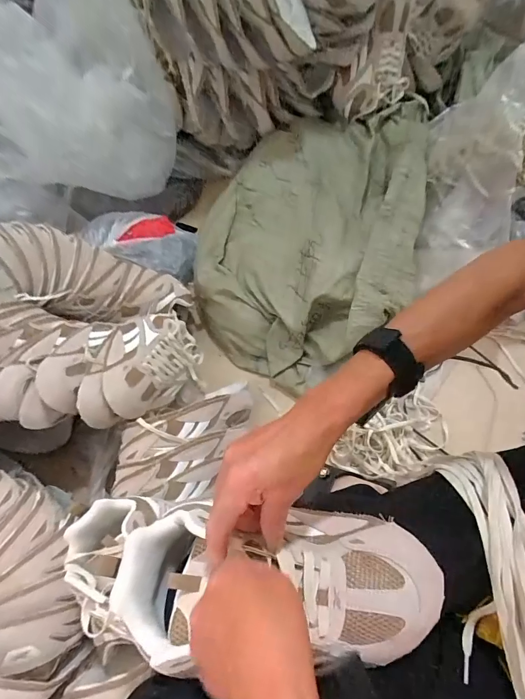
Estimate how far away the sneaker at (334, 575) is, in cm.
29.7
